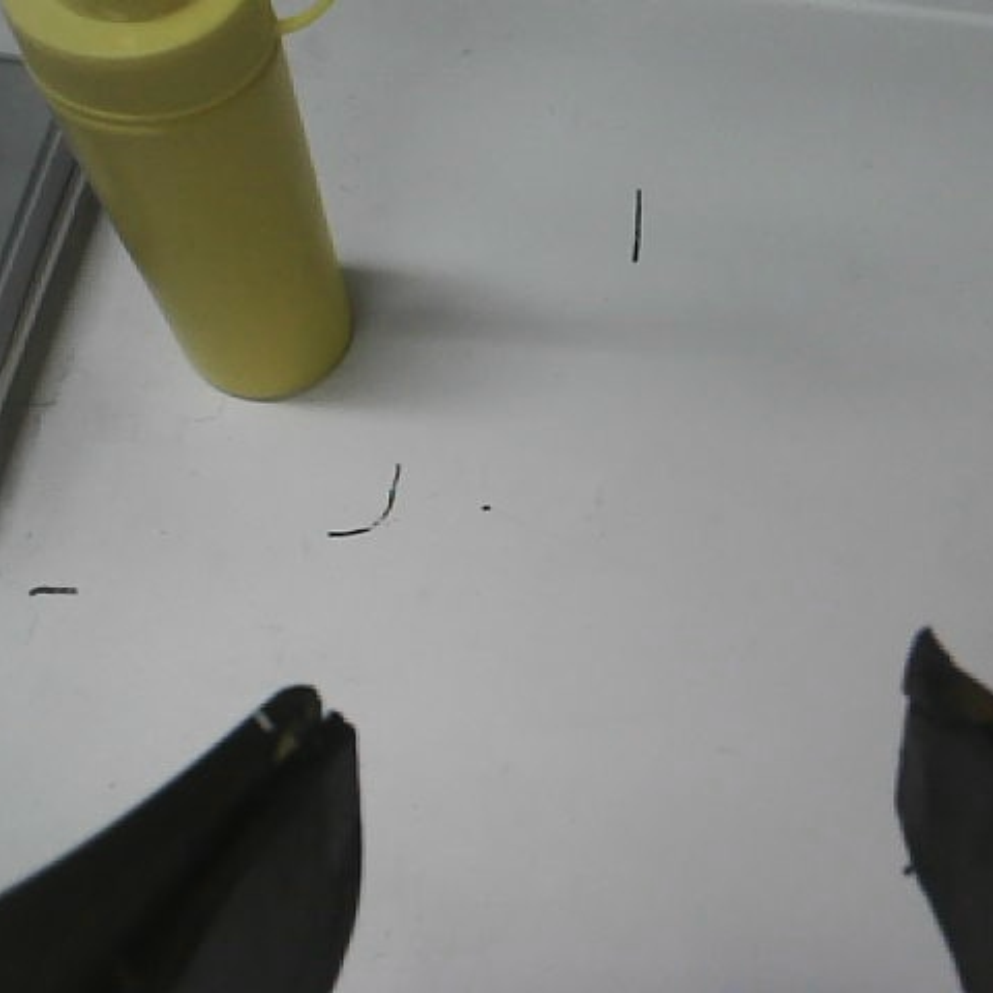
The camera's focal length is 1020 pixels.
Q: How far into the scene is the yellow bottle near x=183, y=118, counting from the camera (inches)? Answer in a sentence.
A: That's 10.2 inches.
